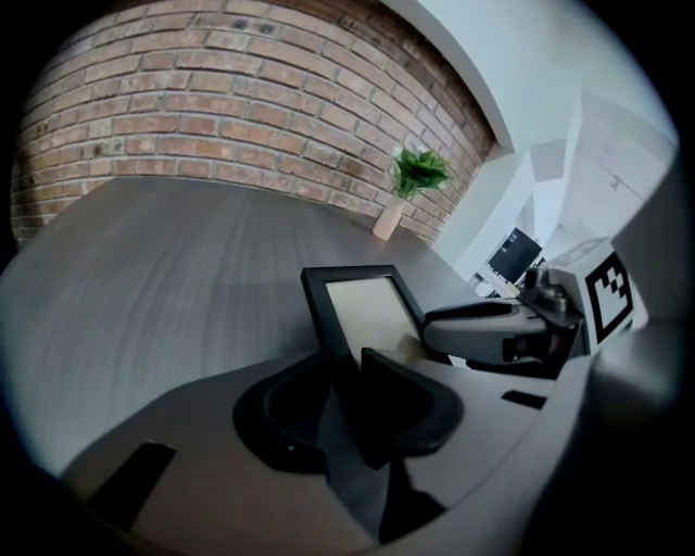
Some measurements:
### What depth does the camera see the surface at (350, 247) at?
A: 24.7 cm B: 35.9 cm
B

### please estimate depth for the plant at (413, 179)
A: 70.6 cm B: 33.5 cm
B

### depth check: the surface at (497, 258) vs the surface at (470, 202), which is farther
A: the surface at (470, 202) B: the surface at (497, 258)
B

